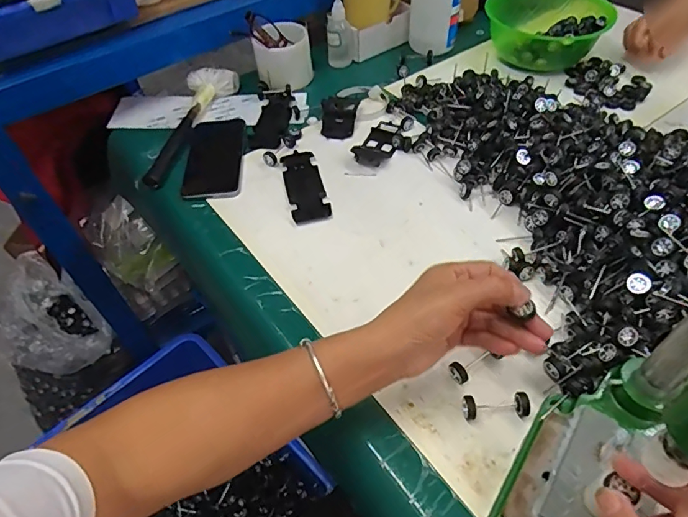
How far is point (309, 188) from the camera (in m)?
0.597
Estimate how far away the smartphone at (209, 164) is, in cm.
64.9
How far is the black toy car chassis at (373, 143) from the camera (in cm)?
64.8
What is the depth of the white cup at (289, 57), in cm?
74.3
